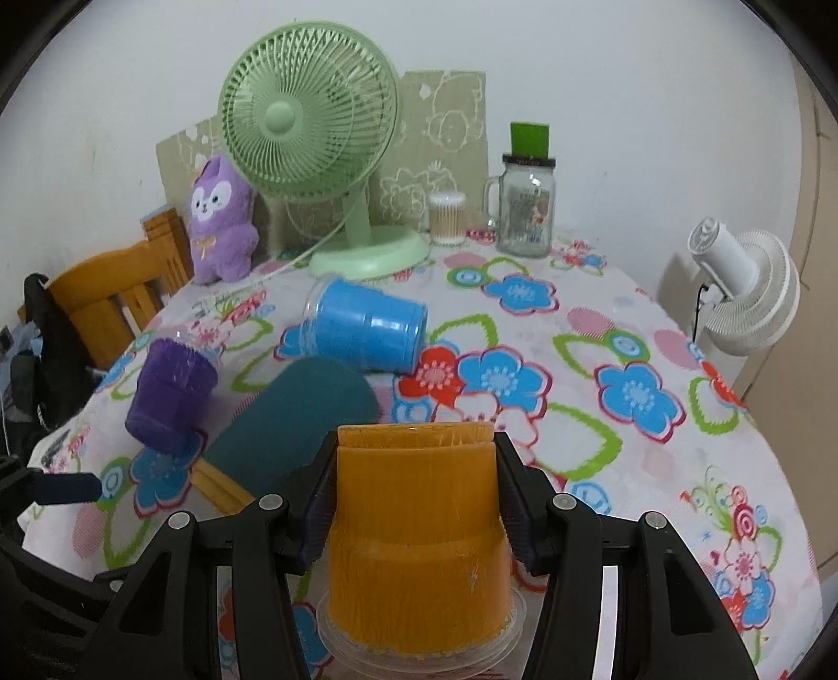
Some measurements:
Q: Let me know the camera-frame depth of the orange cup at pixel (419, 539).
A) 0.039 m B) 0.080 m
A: B)
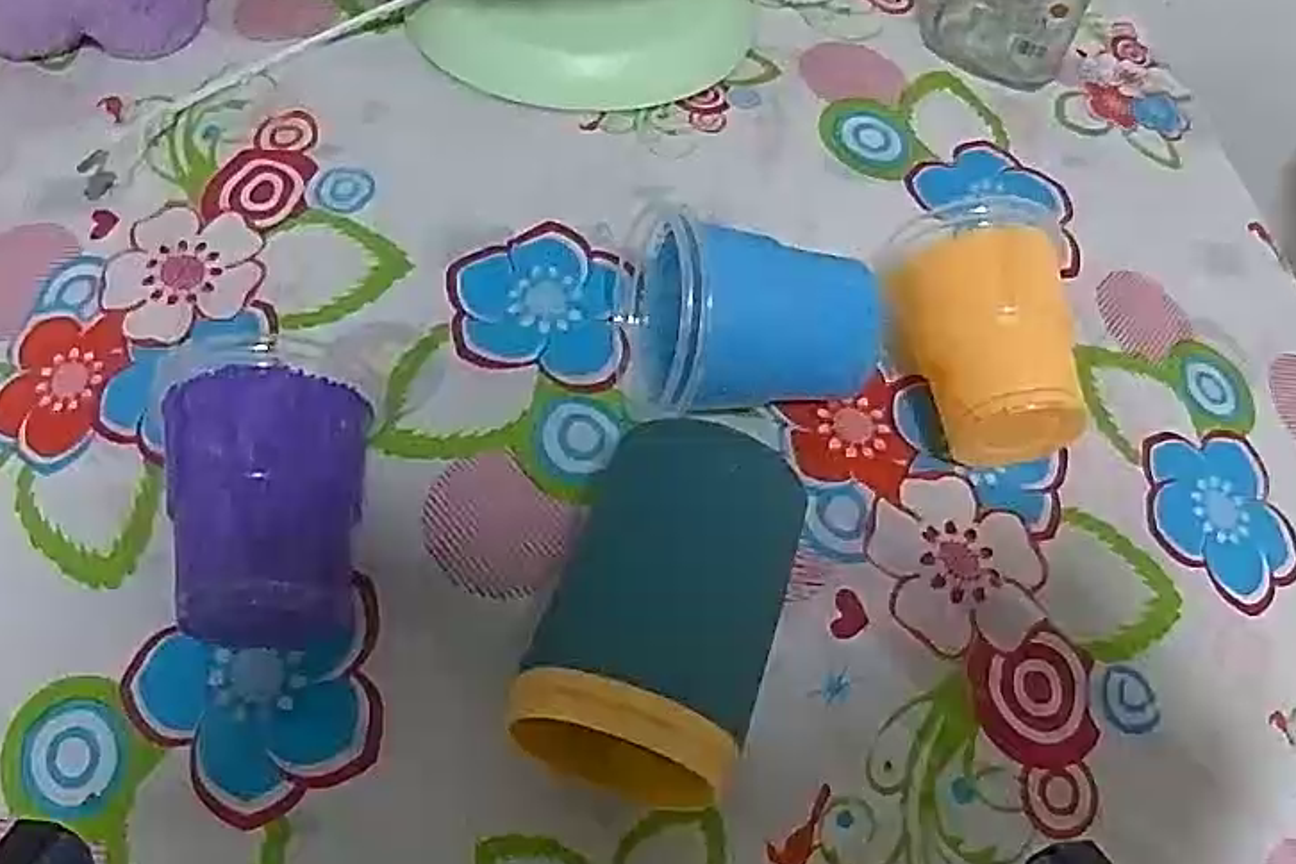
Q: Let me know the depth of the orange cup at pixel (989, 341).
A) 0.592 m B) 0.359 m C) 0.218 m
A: B)
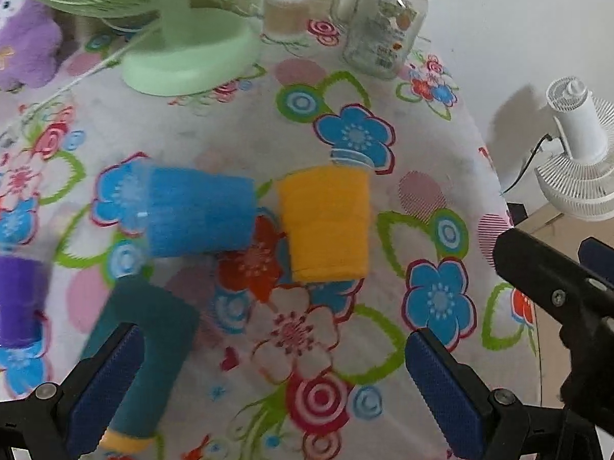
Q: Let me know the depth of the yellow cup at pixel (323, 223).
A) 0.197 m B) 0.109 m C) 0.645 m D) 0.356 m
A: A)
